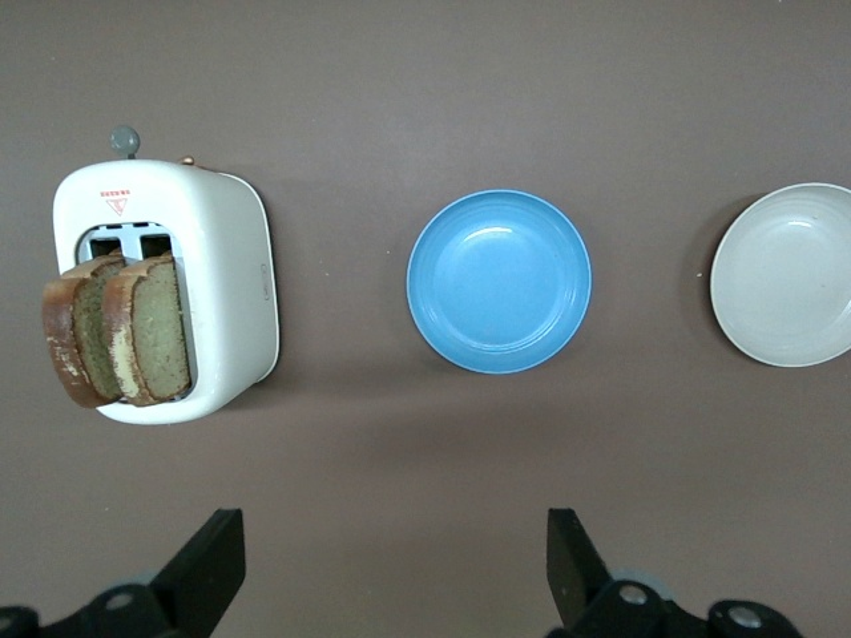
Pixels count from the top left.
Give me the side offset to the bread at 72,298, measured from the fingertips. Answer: 241 mm left
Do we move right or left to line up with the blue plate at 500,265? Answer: right
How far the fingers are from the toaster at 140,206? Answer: ~364 mm
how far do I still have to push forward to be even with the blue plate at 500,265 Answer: ~413 mm
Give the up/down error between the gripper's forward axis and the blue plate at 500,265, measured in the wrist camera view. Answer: 92 mm up
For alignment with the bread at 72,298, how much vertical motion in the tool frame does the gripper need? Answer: 63 mm up
